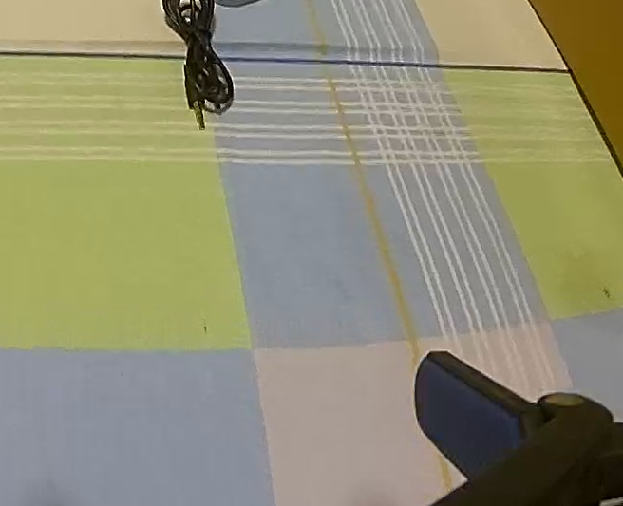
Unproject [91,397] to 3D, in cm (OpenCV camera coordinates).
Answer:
(-8.0, 5.5, 25.0)

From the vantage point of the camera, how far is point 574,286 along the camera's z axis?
13.38 inches

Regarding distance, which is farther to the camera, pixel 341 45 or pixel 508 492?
pixel 341 45

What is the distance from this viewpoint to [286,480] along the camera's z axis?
0.25 m

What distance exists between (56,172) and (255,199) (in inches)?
3.59

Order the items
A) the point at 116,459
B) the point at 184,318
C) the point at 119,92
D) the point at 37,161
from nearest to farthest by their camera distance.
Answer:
the point at 116,459 → the point at 184,318 → the point at 37,161 → the point at 119,92

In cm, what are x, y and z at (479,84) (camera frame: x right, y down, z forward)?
(10.3, -9.8, 41.0)

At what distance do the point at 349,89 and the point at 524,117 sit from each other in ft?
0.36

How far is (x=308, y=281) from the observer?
304 mm

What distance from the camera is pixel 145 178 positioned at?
312 millimetres

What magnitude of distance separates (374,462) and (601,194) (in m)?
0.22

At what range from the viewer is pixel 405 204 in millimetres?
342

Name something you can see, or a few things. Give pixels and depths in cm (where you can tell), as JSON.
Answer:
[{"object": "coiled black cable", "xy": [200, 48]}, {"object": "tabletop", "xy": [58, 238], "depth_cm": 28.3}]

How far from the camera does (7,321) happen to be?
0.26 m

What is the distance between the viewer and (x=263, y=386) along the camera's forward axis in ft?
0.89

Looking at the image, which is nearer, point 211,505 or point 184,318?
point 211,505

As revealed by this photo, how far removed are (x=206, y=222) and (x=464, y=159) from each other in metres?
0.15

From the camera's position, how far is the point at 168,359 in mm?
267
